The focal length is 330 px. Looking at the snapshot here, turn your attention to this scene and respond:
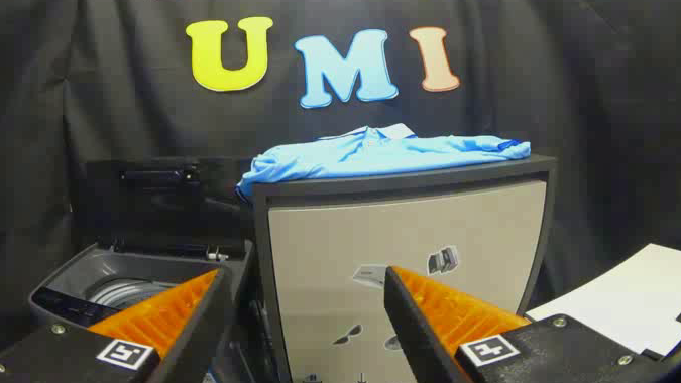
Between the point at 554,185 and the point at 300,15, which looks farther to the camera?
the point at 300,15

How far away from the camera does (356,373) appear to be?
49.8cm

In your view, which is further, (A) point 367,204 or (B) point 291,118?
(B) point 291,118

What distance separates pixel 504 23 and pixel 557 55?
0.29m

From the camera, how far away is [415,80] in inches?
44.72

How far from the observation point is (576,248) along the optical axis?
2.815ft

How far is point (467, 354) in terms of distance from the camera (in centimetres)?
7.8

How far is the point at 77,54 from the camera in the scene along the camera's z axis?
31.48 inches

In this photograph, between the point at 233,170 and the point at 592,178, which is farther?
the point at 592,178

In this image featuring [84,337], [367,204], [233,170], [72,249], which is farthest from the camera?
[72,249]

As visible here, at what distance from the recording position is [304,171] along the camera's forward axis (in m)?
0.35

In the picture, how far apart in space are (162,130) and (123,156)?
7.06 inches

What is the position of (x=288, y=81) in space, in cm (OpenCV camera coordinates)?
(-18.5, -44.8, 110.4)

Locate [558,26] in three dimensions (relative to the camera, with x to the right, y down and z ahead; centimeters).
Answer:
(74.9, -57.3, 78.5)

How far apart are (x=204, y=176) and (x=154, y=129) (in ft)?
1.93

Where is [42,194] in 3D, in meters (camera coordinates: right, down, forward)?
(-0.915, 0.067, 0.722)

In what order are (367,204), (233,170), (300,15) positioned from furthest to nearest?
(300,15) → (233,170) → (367,204)

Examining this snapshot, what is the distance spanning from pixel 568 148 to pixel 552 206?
0.67 metres

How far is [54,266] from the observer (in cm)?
73.0

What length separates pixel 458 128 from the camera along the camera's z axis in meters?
1.18

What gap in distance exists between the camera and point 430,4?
1.10 metres

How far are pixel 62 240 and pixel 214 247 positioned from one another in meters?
0.67

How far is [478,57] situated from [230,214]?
112.5cm
